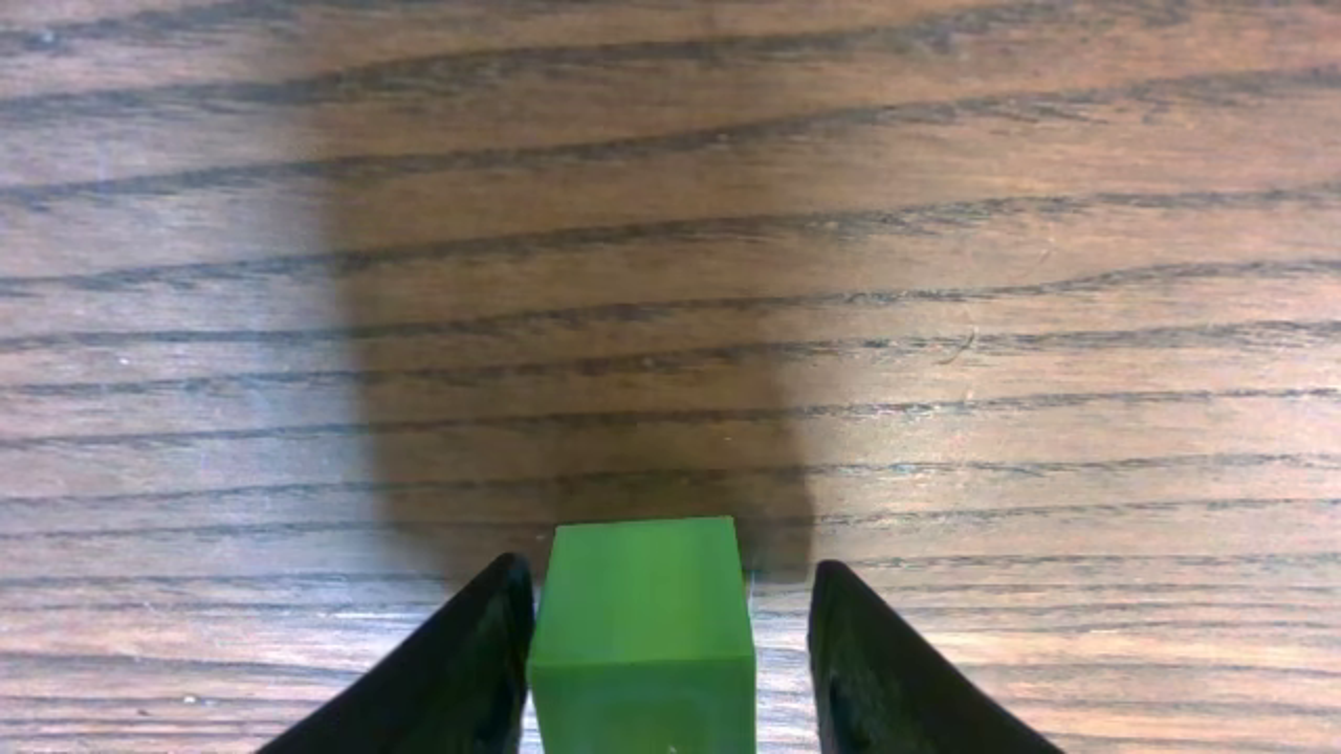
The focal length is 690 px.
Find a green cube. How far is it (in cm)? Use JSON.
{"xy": [640, 671], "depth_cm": 7.5}
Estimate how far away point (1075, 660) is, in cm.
11.9
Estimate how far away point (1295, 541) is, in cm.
11.0
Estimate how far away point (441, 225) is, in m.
0.09
